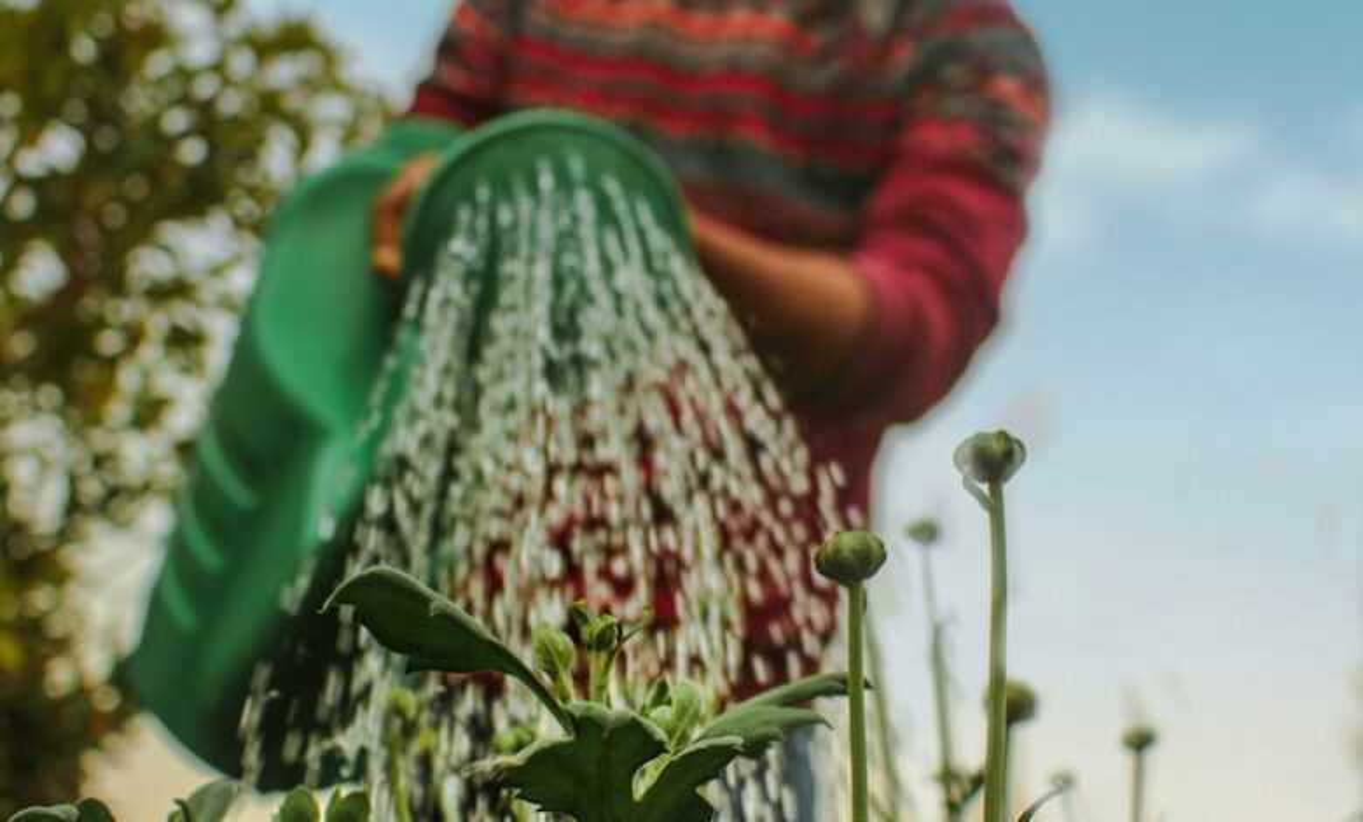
<question>So how far is the green leaf @ (432,630) from the green watering can @ (322,410)? Answer in metres. Round it. Answer in a sentence.</question>
<answer>The segment joining the green leaf @ (432,630) and the green watering can @ (322,410) has a length of 0.8 m.</answer>
<question>From where this photo was taken, how far away is the green leaf @ (432,630)? Answer in metres. Round it. Answer in a sentence.</question>
<answer>The photo places the green leaf @ (432,630) at a depth of 0.8 m.</answer>
